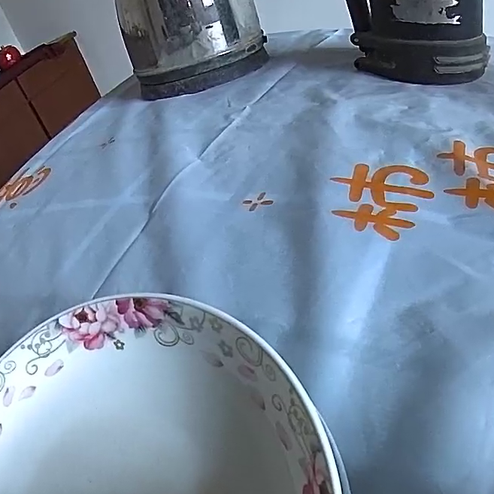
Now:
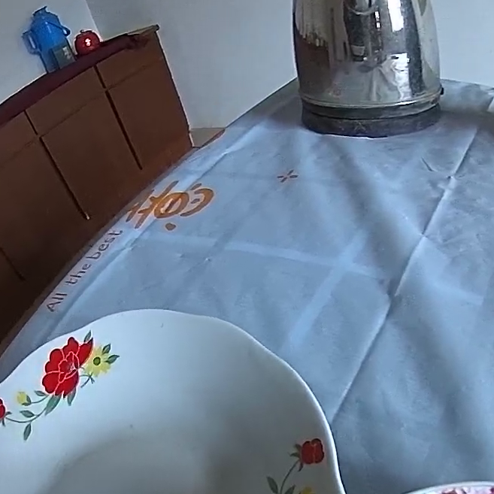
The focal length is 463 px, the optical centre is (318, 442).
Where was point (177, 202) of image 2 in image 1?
[24, 185]
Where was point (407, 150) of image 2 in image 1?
[217, 95]
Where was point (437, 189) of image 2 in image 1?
[228, 119]
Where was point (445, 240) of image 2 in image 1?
[216, 158]
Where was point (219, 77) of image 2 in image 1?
hidden
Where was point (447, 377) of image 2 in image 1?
[174, 265]
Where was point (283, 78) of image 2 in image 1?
hidden
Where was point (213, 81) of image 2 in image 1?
hidden
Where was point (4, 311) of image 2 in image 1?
out of view
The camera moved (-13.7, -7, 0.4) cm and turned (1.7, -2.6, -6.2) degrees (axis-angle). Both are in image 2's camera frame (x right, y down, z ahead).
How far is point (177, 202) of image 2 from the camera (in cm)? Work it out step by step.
Match in image 1: (24, 185)
Lens distortion: too large to triangulate
Depth ≈ 38.8 cm
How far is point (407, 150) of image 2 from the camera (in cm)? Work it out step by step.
Match in image 1: (217, 95)
Lens distortion: too large to triangulate
Depth ≈ 38.5 cm
